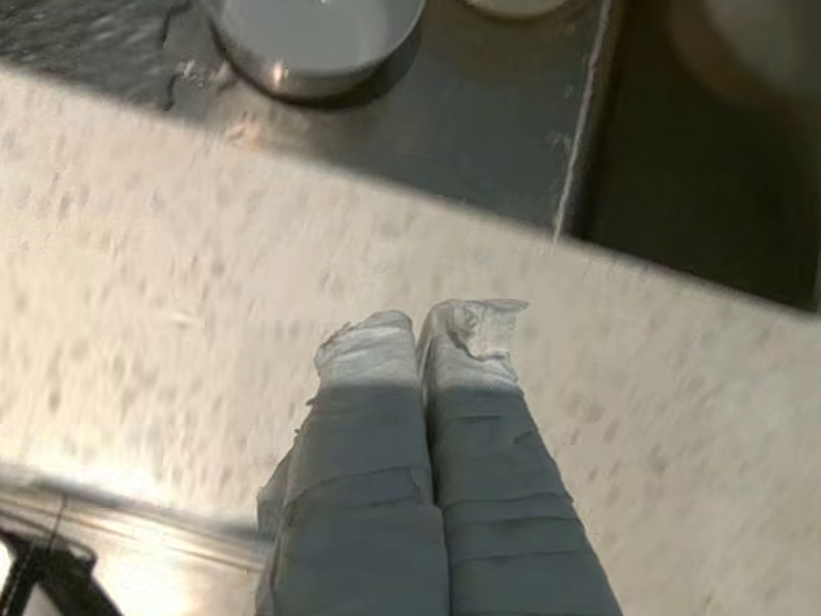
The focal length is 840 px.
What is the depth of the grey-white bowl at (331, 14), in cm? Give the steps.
Physical span ≈ 11.8 cm
Edge pixels: (205, 14), (422, 14)
Span in the image = 422 - 205 = 217 px
Distance from the camera = focal length × physical span / span in the image = 840 × 11.8 / 217 = 45.7 cm
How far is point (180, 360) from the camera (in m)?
0.205
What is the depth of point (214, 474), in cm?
20.1
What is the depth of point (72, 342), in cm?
20.3
